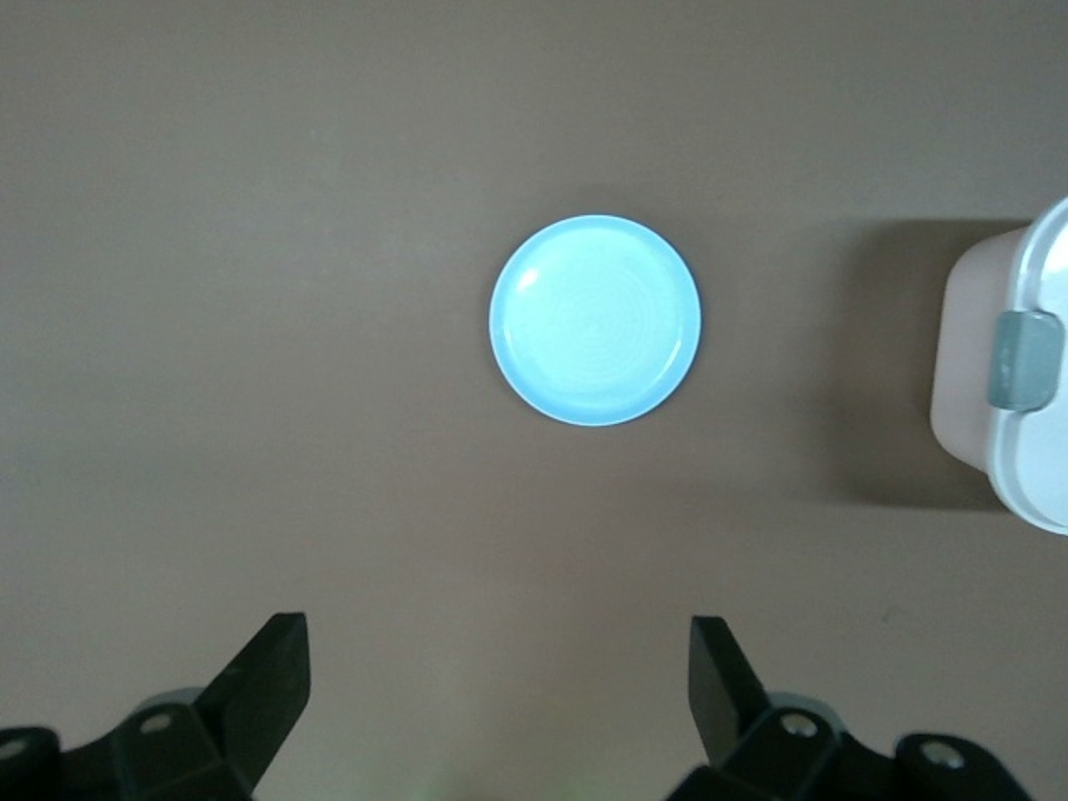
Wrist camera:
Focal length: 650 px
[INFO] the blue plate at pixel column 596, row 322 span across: 7 inches
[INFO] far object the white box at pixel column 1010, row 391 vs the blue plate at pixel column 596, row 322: the blue plate
